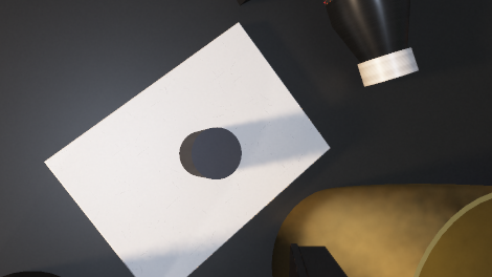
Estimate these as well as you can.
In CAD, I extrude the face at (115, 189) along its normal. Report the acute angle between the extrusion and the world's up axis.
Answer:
0°
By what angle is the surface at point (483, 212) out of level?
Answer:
87°
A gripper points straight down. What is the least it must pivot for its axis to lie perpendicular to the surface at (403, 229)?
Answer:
89°
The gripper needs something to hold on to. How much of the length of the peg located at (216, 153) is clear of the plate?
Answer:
31 millimetres
